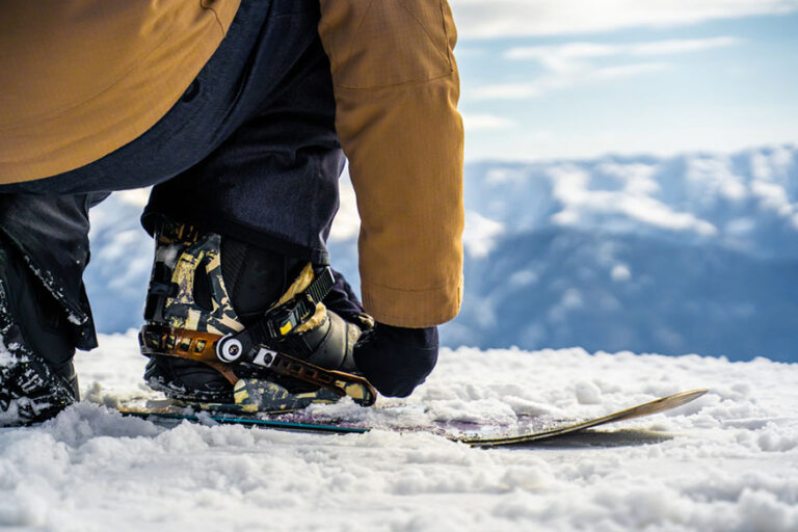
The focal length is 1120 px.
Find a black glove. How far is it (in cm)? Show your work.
Location: (396, 357)
Opposite edges: (354, 363), (436, 351)
Span in the image = √((436 - 354)² + (363 - 351)²) = 83 px
Actual span ≈ 9.3 cm
Depth = focal length × actual span / span in the image = 1120 × 9.3 / 83 = 125.5 cm
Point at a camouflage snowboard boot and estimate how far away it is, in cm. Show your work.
Location: (241, 325)
Opposite edges: (150, 284), (368, 386)
Span in the image = √((368 - 150)² + (386 - 284)²) = 241 px
Actual span ≈ 28.7 cm
Depth = focal length × actual span / span in the image = 1120 × 28.7 / 241 = 133.4 cm
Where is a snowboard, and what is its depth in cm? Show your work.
Location: (440, 427)
Opposite edges: (120, 410), (701, 394)
Span in the image = √((701 - 120)² + (410 - 394)²) = 581 px
Actual span ≈ 66.1 cm
Depth = focal length × actual span / span in the image = 1120 × 66.1 / 581 = 127.4 cm
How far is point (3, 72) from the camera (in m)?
1.078
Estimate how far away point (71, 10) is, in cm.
106.6
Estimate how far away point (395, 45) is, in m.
1.136
